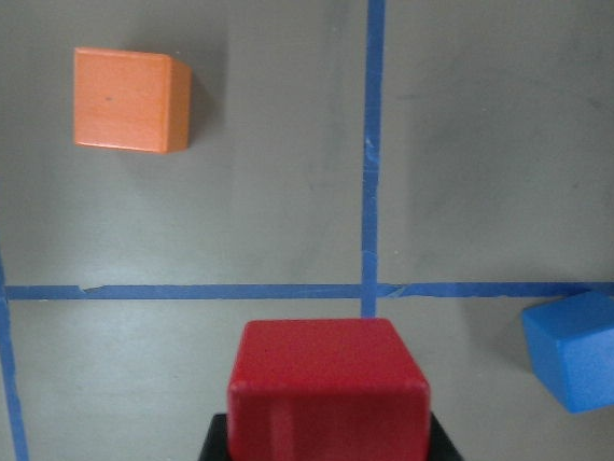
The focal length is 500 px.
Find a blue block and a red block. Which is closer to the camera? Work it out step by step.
Blue block: at (575, 333), depth ~ 28.0 cm
Red block: at (329, 414), depth ~ 12.5 cm
Comparison: 12.5 < 28.0
Answer: red block
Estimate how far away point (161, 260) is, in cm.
32.7
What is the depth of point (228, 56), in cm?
29.6
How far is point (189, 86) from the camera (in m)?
0.296
